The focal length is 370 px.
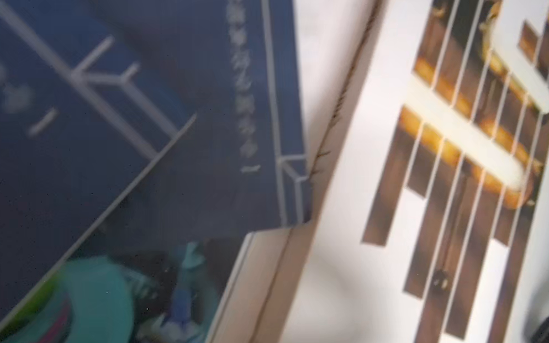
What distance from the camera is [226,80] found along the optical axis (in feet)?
0.333

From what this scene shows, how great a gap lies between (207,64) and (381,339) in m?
0.092

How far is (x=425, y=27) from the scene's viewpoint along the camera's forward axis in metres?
0.131

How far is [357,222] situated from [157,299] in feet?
0.199

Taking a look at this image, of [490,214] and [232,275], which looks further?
[490,214]

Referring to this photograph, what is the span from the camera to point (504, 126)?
0.147m

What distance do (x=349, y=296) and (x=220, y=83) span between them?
6.8cm

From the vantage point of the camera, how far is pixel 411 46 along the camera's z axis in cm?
12.7

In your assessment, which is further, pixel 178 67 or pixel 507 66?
pixel 507 66

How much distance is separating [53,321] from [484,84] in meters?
0.157

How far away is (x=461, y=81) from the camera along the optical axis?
13.7cm

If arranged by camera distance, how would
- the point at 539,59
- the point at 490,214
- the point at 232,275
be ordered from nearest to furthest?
the point at 232,275, the point at 490,214, the point at 539,59

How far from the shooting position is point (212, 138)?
0.321ft

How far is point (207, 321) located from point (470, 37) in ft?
0.429

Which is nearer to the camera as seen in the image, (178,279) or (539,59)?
(178,279)

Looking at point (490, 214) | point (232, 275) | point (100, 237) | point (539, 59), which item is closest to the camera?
point (100, 237)

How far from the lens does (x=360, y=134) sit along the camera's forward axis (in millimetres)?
115

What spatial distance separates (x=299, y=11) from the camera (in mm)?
120

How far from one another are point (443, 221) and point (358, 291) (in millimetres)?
43

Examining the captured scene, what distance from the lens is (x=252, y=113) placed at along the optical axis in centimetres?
10.4

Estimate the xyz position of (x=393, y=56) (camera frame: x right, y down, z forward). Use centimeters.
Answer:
(3.9, -3.4, 12.4)

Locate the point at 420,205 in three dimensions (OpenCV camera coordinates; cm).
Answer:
(5.0, 1.1, 12.4)

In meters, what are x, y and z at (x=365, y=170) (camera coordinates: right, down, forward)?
(0.028, 0.000, 0.114)
